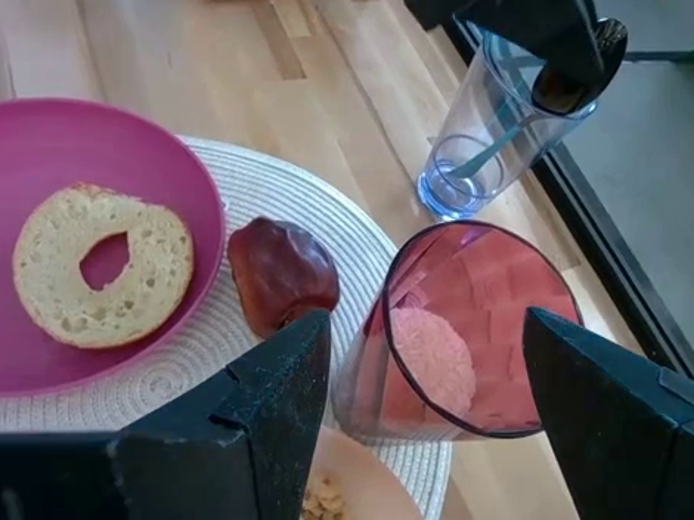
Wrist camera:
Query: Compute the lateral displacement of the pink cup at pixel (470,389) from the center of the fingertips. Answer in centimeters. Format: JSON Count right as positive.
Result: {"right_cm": 3.1}
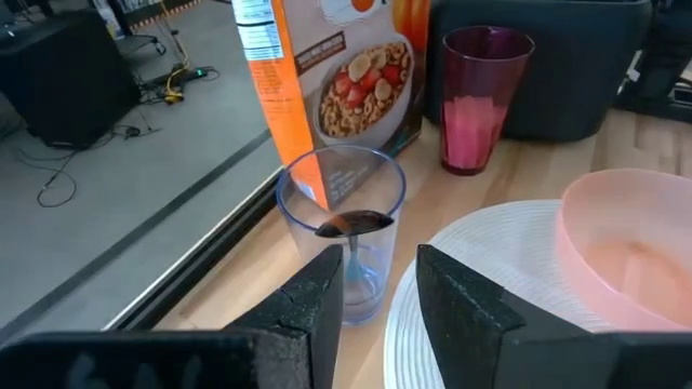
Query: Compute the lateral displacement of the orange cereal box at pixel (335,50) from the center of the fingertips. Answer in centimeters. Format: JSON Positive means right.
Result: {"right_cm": -2.4}
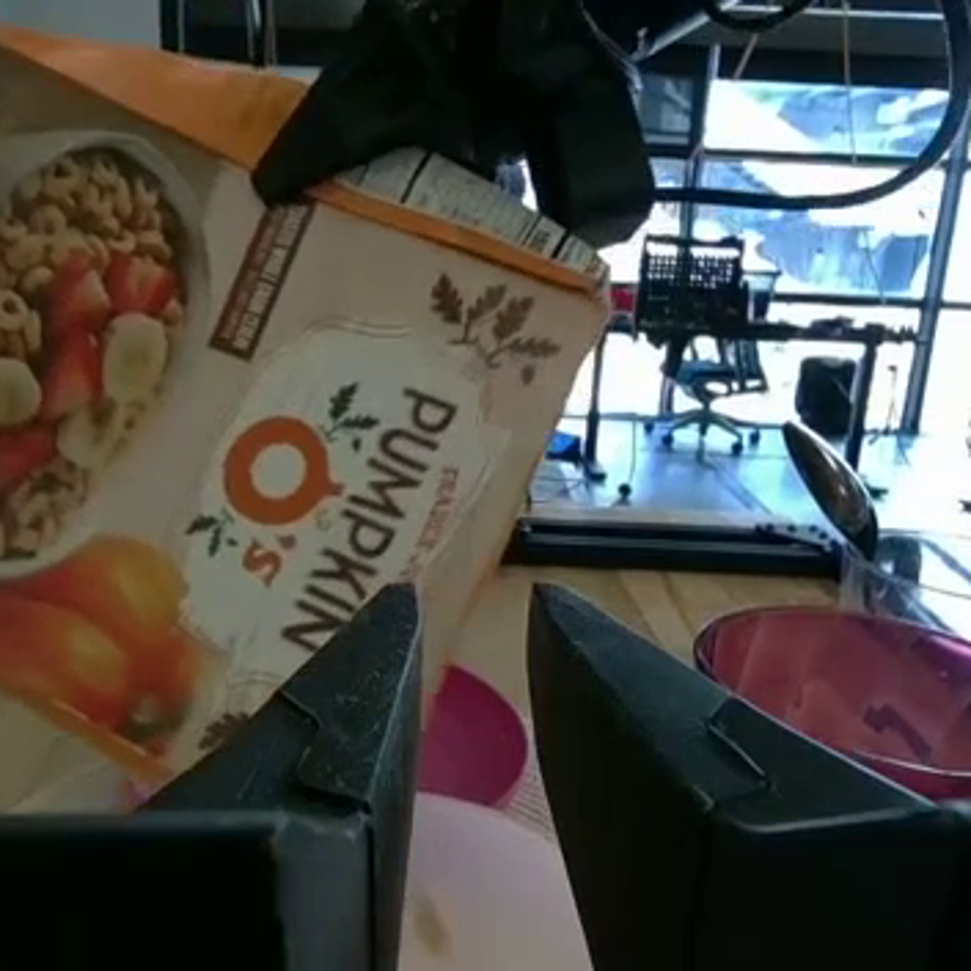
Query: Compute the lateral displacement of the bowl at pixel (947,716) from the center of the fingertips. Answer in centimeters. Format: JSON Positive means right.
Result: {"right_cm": 13.9}
